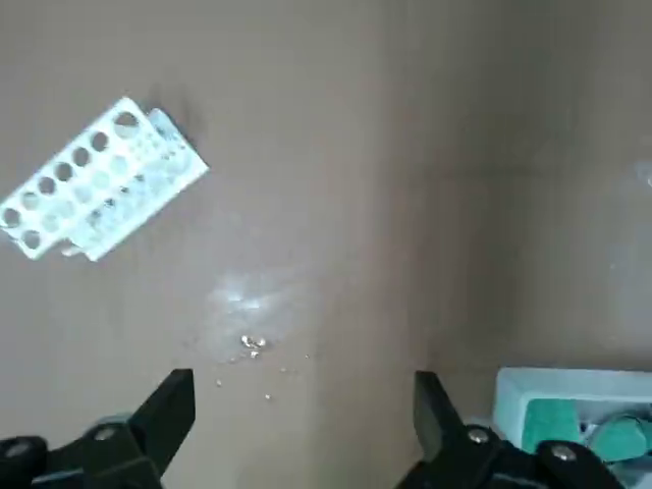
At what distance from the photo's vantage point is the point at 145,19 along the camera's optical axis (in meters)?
0.51

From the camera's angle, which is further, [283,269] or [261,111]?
[283,269]

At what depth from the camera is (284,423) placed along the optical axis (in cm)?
62.9

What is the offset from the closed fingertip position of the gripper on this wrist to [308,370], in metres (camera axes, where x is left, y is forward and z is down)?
(0.022, 0.453, 0.135)

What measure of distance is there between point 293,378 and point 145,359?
0.23m

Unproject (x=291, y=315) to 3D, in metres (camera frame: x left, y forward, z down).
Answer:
(0.053, 0.590, 0.097)

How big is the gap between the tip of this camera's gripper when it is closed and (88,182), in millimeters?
423

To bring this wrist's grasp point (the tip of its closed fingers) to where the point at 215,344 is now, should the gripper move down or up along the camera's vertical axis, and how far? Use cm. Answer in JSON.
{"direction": "down", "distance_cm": 9.4}

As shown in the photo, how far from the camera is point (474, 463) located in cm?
8.7

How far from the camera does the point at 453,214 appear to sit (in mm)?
556

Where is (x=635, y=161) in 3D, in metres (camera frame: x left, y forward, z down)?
(-0.422, 0.538, -0.122)

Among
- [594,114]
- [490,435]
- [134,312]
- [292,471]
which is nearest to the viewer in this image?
[490,435]

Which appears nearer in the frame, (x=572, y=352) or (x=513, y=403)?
(x=513, y=403)

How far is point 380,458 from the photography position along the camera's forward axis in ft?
2.10

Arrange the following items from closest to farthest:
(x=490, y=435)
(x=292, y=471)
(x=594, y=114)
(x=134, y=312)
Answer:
(x=490, y=435), (x=594, y=114), (x=134, y=312), (x=292, y=471)

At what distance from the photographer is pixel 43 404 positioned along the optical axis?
2.053 ft

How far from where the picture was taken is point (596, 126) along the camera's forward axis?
529mm

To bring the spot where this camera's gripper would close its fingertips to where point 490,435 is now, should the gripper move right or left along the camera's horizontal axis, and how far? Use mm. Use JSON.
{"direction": "right", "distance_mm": 48}

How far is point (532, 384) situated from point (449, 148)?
1.122ft

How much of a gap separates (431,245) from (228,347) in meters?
0.34

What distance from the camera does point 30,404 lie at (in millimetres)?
626

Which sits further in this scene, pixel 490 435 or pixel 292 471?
pixel 292 471

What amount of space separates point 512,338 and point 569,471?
566 mm

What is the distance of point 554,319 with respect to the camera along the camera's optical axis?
58.8cm

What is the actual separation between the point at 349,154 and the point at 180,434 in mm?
461

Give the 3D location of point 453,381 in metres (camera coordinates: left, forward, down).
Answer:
(-0.195, 0.610, 0.204)

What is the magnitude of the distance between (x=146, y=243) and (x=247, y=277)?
153 mm
